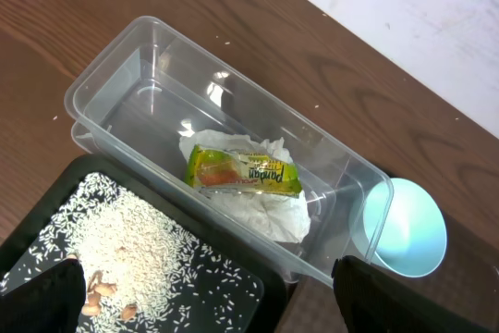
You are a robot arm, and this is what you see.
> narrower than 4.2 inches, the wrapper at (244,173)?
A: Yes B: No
A
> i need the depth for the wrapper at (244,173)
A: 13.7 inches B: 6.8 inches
A
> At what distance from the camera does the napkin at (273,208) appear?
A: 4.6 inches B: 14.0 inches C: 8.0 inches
B
